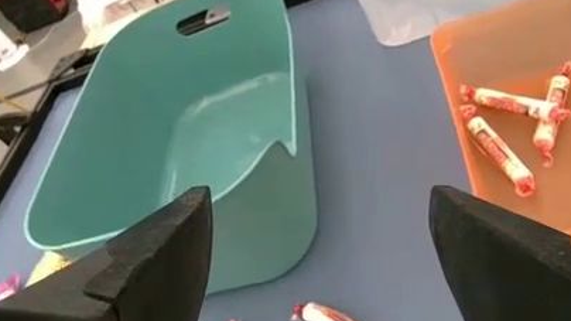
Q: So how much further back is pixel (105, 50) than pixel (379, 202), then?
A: Approx. 9.2 centimetres.
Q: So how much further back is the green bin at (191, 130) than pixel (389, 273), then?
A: Approx. 19.2 centimetres.
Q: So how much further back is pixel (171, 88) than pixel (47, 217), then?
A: Approx. 17.5 centimetres.
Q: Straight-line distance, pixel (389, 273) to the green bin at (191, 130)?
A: Approx. 27.9 centimetres.
